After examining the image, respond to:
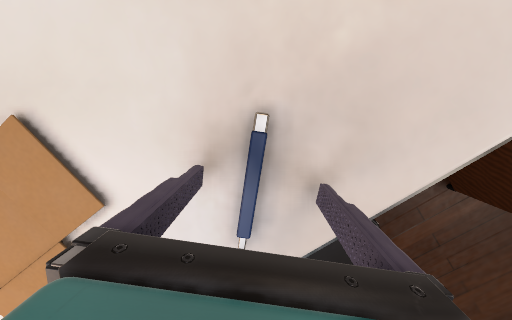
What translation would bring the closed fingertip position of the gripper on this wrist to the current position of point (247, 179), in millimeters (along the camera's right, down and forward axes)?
(-15, -5, 5)

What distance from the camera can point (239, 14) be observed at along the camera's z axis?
18.6 cm

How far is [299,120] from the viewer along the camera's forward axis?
8.25 inches

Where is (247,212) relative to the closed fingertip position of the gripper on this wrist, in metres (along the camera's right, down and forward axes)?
(-0.015, 0.036, 0.015)

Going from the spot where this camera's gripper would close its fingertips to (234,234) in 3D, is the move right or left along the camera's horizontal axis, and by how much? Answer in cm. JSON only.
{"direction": "left", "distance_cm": 3.4}

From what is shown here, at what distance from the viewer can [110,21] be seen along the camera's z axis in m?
0.190

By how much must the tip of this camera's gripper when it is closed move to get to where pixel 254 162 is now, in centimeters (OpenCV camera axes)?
(-0.7, -2.5, 0.0)

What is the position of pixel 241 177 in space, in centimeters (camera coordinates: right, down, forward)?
(-1.8, 2.2, 22.8)

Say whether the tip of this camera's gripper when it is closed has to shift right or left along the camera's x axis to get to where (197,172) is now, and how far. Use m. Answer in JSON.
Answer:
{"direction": "left", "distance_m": 0.063}

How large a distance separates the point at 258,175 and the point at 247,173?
0.50 inches

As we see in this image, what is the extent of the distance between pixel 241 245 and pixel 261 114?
0.166m

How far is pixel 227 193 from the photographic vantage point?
0.767ft

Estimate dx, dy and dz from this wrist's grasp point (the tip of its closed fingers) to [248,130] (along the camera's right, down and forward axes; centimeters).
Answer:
(-1.4, -6.1, 0.7)

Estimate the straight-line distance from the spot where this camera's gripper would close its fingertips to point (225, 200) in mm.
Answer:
58

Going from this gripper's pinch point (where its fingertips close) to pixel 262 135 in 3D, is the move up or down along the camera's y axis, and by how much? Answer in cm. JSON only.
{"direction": "up", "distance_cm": 5.4}

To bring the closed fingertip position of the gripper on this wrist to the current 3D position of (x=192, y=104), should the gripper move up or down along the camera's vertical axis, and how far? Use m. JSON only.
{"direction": "up", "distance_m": 0.090}

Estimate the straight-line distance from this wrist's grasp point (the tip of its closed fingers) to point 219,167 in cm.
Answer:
5.6

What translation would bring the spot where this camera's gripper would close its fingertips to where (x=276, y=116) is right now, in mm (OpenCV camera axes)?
(18, -76, 3)

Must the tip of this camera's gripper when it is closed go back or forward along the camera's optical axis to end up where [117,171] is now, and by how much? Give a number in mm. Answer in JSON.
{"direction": "forward", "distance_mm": 24}
